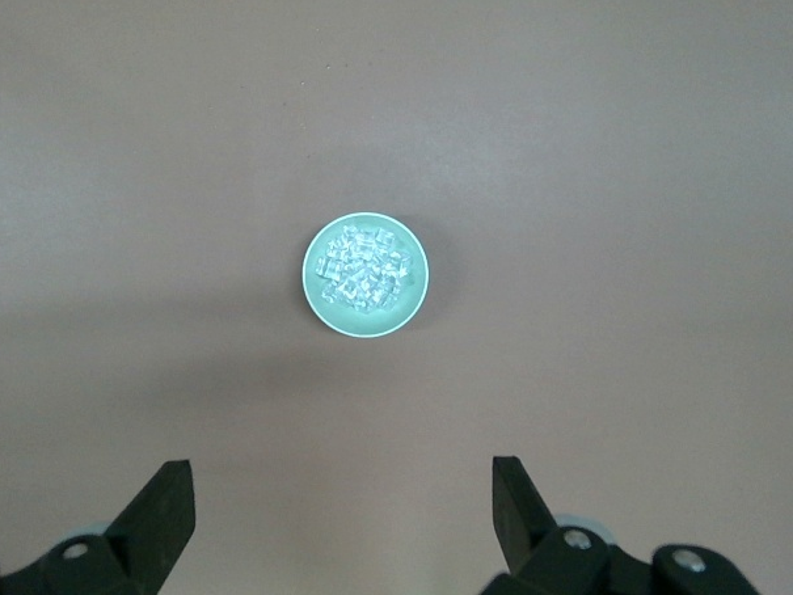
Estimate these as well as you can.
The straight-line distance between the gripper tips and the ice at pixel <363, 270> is 0.414 m.
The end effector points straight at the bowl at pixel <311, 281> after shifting 0.057 m left and 0.015 m up.
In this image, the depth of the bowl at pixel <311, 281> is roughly 0.561 m.
